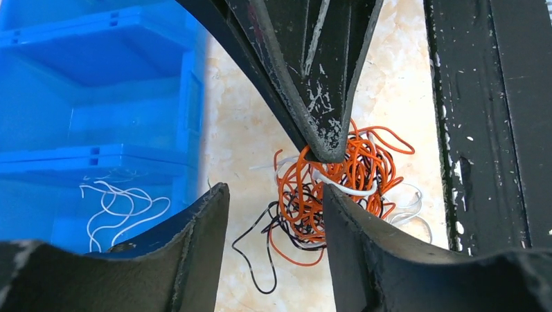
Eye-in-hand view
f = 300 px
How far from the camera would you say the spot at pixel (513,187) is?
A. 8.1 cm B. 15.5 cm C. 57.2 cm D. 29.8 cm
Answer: D.
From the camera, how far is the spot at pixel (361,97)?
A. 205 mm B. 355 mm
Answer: B.
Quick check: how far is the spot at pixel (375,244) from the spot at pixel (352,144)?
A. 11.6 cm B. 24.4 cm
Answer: A.
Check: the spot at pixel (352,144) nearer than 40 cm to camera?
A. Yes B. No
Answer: A.
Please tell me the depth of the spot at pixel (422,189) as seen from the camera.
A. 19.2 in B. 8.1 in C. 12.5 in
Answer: C.
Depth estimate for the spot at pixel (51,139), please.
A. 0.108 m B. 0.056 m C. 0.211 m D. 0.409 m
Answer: D.
